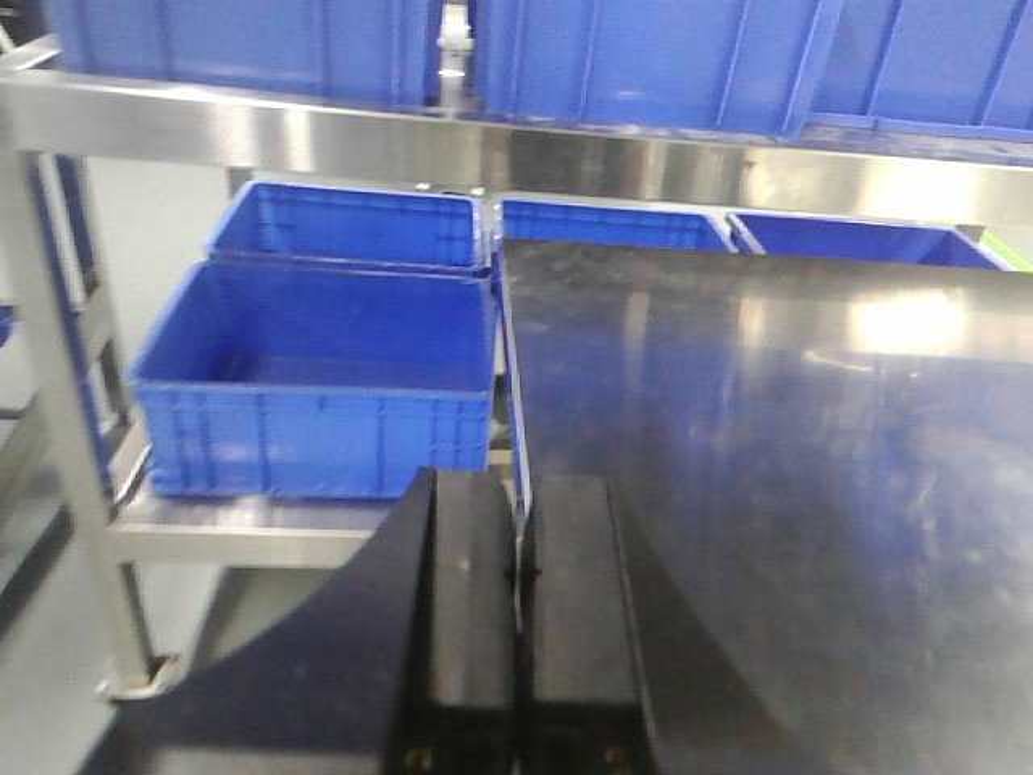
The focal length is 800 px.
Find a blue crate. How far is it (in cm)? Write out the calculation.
Location: (349, 49)
Edge pixels: (62, 52), (438, 52)
Size in pixels = 438 − 62 = 376 px
Real size ≈ 31.0 cm
Depth = focal length × real size / size in pixels = 800 × 31.0 / 376 = 66.0 cm
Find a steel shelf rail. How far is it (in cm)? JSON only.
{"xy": [58, 113], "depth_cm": 65.1}
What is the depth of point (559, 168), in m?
0.689
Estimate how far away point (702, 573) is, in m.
0.380
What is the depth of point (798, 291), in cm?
68.0
